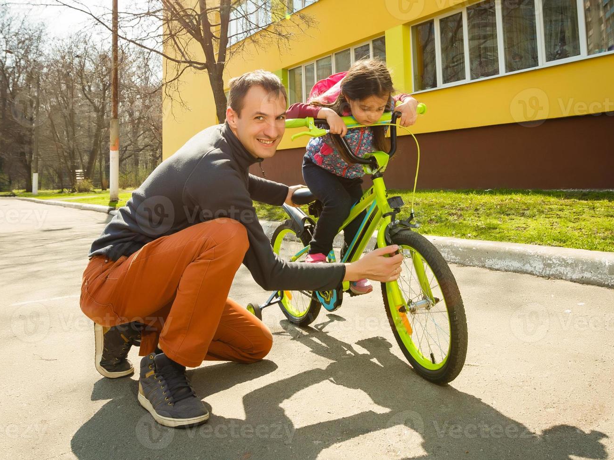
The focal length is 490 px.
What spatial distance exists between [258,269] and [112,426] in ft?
2.92

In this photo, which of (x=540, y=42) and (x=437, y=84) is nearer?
(x=540, y=42)

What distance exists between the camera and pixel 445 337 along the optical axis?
235cm

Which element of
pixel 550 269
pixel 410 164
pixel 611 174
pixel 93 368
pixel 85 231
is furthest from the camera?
pixel 410 164

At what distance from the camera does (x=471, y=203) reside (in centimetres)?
699

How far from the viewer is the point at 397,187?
1162 cm

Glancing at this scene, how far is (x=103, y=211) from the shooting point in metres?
14.8

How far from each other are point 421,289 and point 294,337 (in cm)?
108

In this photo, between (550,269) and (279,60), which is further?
(279,60)

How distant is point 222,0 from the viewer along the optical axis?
12384mm

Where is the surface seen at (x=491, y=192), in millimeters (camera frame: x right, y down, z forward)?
(3151, -637, 8364)

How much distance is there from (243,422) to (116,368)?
871mm

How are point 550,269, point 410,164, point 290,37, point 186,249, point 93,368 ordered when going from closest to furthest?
point 186,249 < point 93,368 < point 550,269 < point 410,164 < point 290,37

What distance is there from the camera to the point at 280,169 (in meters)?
15.4

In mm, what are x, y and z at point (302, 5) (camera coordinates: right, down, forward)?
(-137, -6648, 14588)

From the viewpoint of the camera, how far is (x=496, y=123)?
962 centimetres

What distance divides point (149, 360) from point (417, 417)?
4.00 feet

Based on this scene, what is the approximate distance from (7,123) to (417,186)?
37567 millimetres

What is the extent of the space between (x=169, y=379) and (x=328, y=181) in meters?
1.55

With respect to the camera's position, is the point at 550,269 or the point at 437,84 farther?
the point at 437,84

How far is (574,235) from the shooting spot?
15.0 feet

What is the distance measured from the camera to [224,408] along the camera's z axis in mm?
2233

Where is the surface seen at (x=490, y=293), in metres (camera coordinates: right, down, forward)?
(1.43, 0.50, 3.83)
